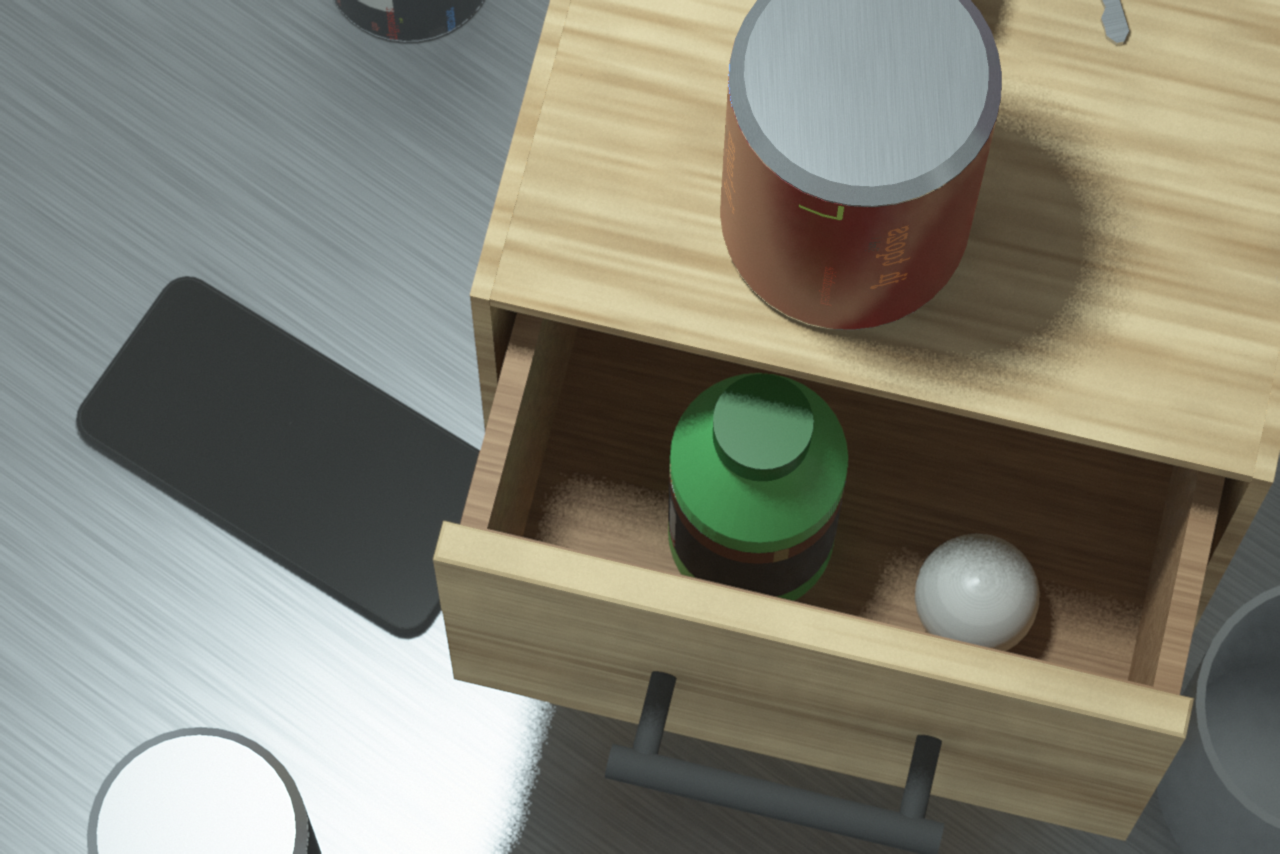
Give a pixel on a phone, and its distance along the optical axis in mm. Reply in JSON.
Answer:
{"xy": [284, 451], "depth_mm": 1473}

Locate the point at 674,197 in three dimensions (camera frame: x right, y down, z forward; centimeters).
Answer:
(1.0, -6.8, 117.7)

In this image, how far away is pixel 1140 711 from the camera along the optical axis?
3.733 ft

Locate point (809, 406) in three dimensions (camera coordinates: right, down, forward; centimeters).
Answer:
(5.1, -0.6, 119.1)

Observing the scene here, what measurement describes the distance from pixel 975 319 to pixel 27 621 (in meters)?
0.450

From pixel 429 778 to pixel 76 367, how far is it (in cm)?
20.7

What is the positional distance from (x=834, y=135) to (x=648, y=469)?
0.266m

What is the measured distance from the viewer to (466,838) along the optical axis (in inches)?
56.58

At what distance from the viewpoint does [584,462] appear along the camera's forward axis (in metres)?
1.310

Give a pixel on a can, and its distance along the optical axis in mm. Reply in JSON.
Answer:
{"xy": [855, 153], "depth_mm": 1063}

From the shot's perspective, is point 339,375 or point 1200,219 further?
point 339,375

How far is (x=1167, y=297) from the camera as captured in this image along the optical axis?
1168 mm

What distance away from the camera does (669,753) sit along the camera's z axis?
1447mm

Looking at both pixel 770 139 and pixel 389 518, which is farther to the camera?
pixel 389 518

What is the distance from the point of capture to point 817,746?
1.254 meters

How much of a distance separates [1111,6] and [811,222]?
6.35 inches

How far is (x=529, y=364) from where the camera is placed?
3.931 ft

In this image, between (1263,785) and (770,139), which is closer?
(770,139)

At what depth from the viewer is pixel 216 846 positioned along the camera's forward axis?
1.324 metres
